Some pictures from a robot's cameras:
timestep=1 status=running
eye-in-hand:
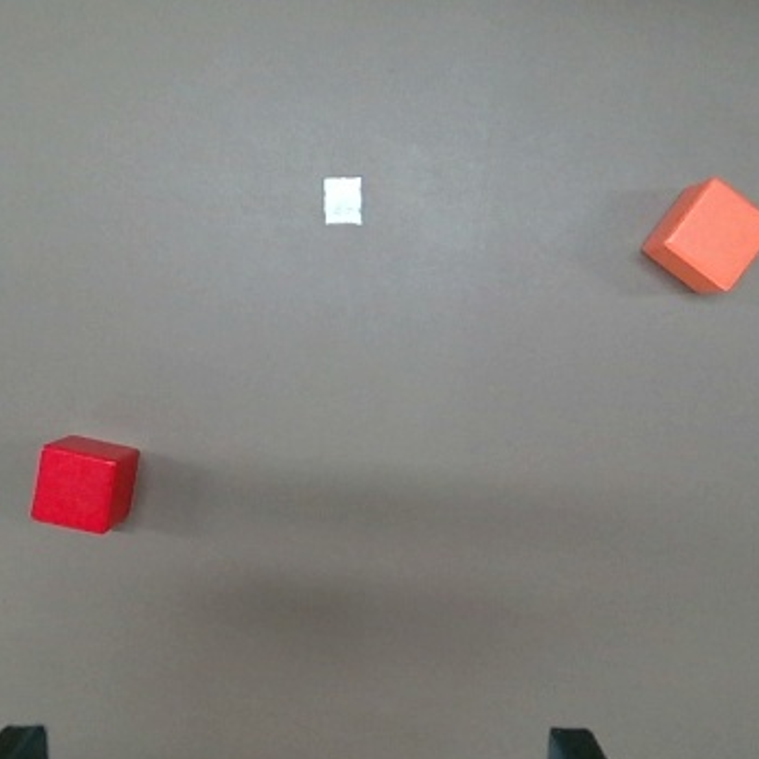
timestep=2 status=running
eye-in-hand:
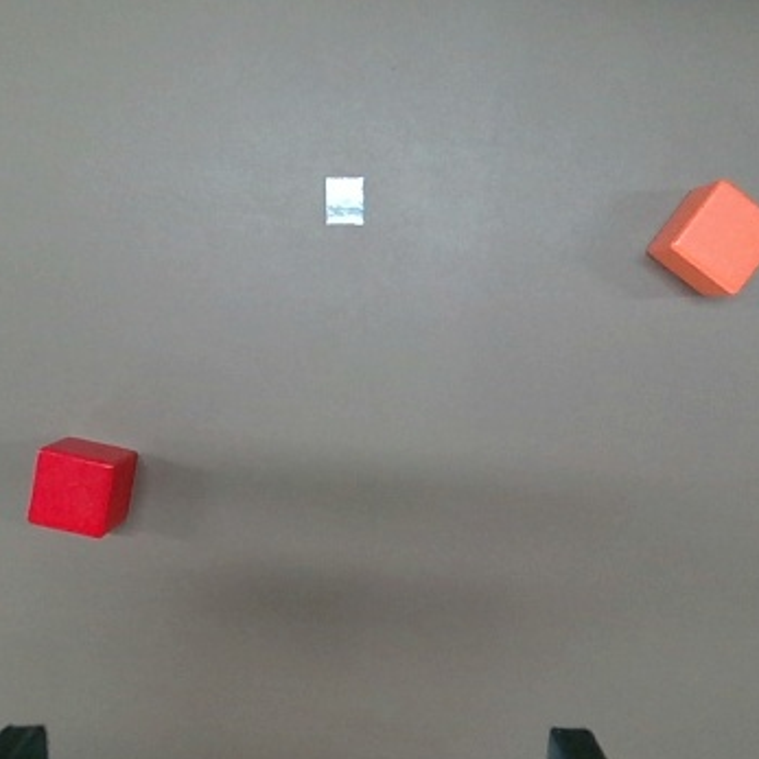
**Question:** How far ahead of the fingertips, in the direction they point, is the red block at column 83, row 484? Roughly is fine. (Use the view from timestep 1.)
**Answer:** 37 centimetres

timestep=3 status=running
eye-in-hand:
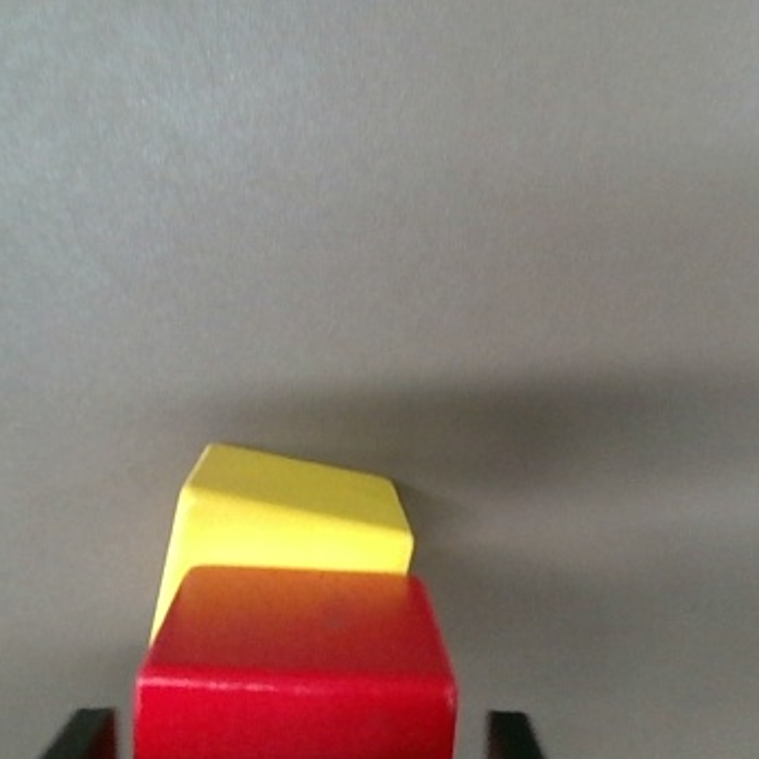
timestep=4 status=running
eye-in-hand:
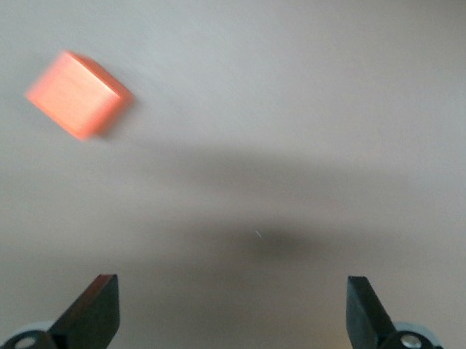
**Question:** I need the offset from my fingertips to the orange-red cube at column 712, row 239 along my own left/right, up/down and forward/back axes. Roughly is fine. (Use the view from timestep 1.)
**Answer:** 22 centimetres right / 14 centimetres up / 35 centimetres forward

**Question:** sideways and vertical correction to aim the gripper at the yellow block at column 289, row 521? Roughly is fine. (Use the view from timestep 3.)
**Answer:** 0 centimetres left / 4 centimetres up

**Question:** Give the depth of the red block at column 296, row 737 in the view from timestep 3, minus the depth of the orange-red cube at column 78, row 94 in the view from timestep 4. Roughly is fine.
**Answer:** -17 centimetres

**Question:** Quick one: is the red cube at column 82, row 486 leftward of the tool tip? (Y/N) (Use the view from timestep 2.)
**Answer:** Y

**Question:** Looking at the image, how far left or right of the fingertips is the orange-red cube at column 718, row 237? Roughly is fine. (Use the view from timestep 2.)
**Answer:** 22 centimetres right

